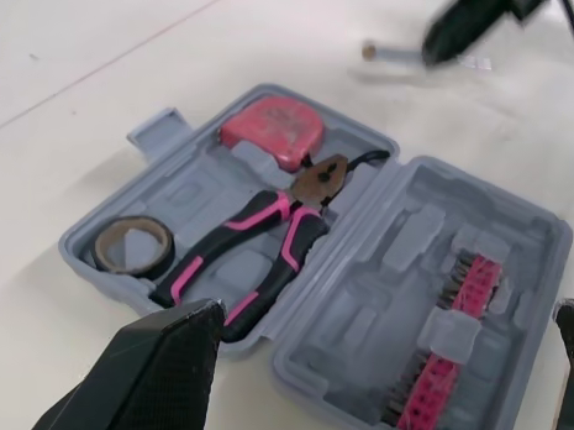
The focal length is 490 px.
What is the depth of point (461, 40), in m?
0.367
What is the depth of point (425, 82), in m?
0.434
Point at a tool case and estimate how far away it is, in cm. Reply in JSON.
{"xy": [348, 325], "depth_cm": 26.3}
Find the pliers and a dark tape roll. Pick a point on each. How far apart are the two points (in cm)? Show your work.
Pliers: pixel (301, 204), depth ≈ 30.2 cm
Dark tape roll: pixel (112, 232), depth ≈ 27.3 cm
Gap in the image plane ≈ 10.5 cm
Depth gap = 30.2 − 27.3 = 2.9 cm
Distance = √(gap in the image plane² + depth gap²) = √(10.5² + 2.9²) = 10.9 cm
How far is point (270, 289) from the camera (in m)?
0.261
